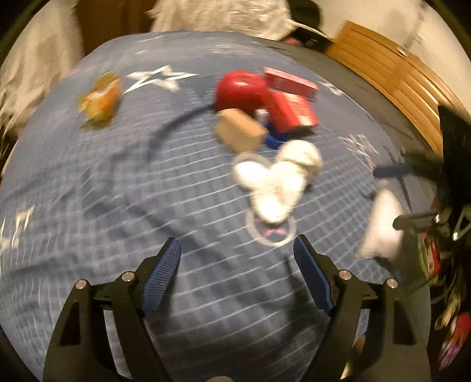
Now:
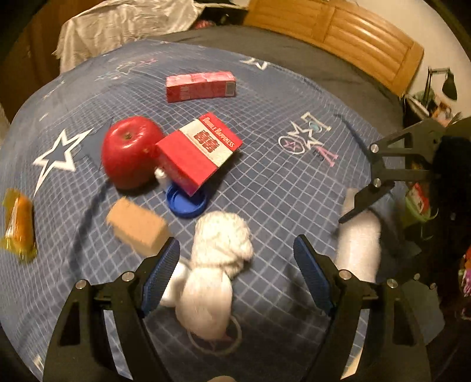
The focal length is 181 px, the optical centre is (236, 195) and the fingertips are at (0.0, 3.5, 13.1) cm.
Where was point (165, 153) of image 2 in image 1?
[273, 99]
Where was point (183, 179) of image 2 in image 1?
[281, 118]
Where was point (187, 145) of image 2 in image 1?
[287, 103]
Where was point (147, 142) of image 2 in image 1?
[259, 90]
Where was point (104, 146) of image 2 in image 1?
[220, 81]
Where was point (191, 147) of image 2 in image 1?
[289, 106]
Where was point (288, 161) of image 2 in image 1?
[344, 150]
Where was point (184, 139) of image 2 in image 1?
[286, 100]
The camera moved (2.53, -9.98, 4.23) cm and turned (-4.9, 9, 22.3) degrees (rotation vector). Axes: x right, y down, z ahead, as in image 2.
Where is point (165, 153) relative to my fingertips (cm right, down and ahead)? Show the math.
Match in image 1: (273, 99)
Lens distortion: too large to triangulate
Depth ~ 14.2 cm
Right of the camera ~ -6.0 cm
Down from the camera ~ -3.6 cm
From the fingertips = (right, down, depth) - fingertips = (-6.0, -3.6, 14.2) - (0.0, 3.5, 13.1) = (-6.0, -7.1, 1.1) cm
Would closing now pinch that exact spot? no
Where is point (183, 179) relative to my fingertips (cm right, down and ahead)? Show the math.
Match in image 1: (281, 118)
Lens distortion: too large to triangulate
Depth ~ 15.0 cm
Right of the camera ~ -4.6 cm
Down from the camera ~ -1.4 cm
From the fingertips = (right, down, depth) - fingertips = (-4.6, -1.4, 15.0) - (0.0, 3.5, 13.1) = (-4.6, -4.9, 1.9) cm
Would closing now pinch that exact spot? no
